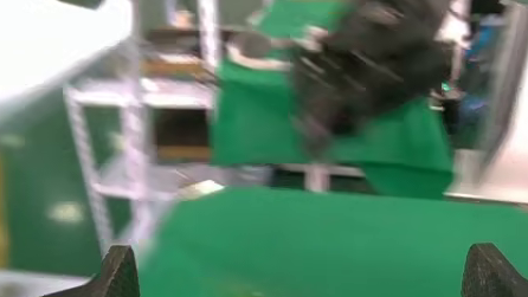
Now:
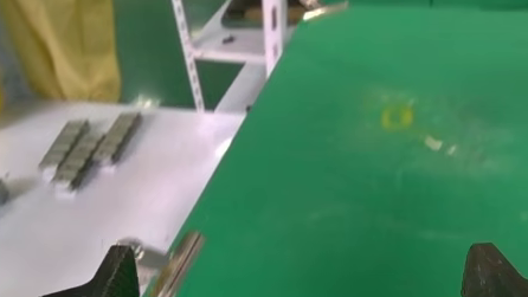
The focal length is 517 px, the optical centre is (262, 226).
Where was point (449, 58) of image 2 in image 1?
[297, 246]
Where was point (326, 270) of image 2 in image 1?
out of view
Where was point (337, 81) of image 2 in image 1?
[198, 271]
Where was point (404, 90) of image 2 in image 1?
[255, 282]
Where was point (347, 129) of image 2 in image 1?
out of view
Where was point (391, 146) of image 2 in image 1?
out of view
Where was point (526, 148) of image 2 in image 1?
out of view
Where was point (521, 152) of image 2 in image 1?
out of view
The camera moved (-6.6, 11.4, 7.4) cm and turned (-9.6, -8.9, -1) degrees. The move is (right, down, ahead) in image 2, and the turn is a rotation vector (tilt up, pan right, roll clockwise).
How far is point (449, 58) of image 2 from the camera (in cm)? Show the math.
Match in image 1: (297, 246)
Lens distortion: small
Without the rotation = (297, 246) rotated by (9.6, 8.9, 1) degrees = (380, 160)
Disparity in y = 160 - 58 = 102 px
Pixels from centre = 160 - 226 = -66 px
Depth = (focal length * move down - pixels from centre * move ahead) / disparity = (517 * 11.4 - (-66) * 7.4) / 102 = (5893.8 - (-488.4)) / 102 = 6382.2 / 102 = 62.6 cm
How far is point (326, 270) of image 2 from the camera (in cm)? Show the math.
Match in image 1: out of view, so can't triangulate
Depth by eye ~ 39.5 cm
